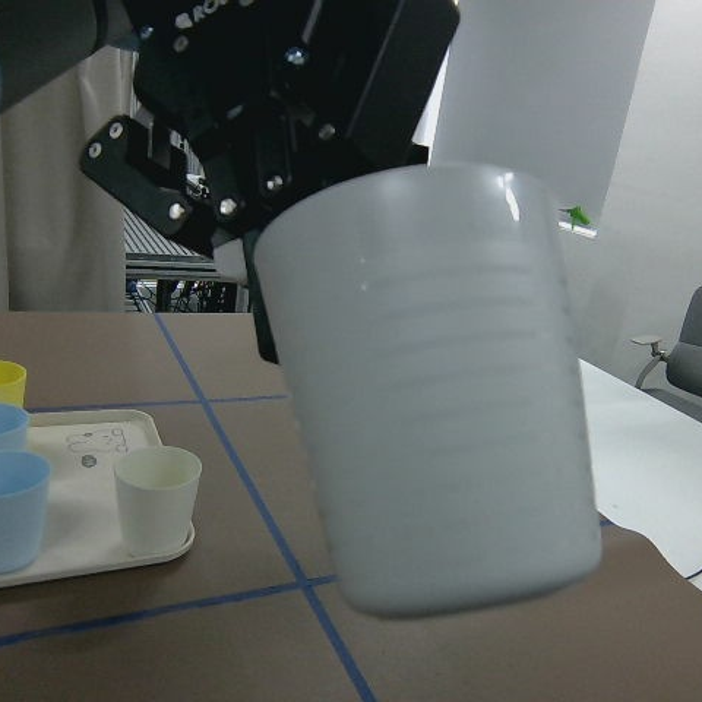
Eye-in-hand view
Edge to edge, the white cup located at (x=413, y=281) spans 78 mm.
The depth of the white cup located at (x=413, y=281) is 167 mm.
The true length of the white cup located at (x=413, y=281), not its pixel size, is 110 mm.
